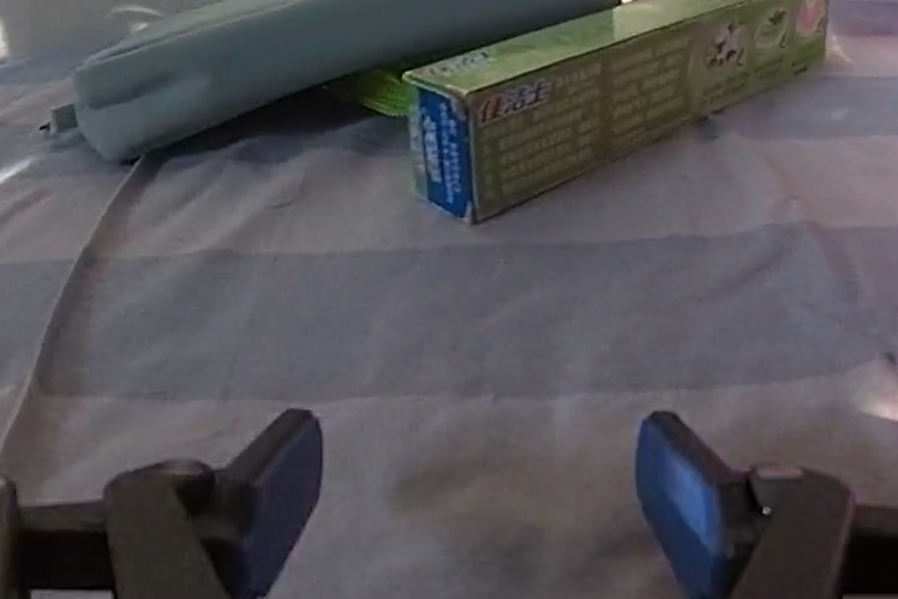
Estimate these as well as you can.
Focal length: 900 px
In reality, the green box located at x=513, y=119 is 5 centimeters wide.
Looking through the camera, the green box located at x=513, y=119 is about 25 centimeters away.
